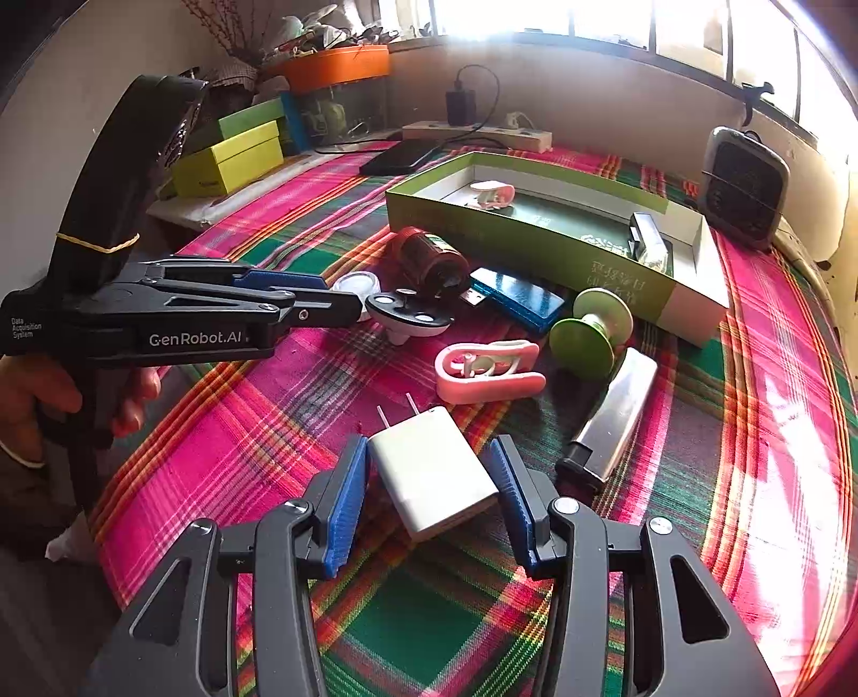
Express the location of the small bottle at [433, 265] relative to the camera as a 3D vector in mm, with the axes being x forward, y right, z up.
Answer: 164, 3, 48
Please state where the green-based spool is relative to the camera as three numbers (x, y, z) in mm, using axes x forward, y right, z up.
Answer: 133, 68, 8
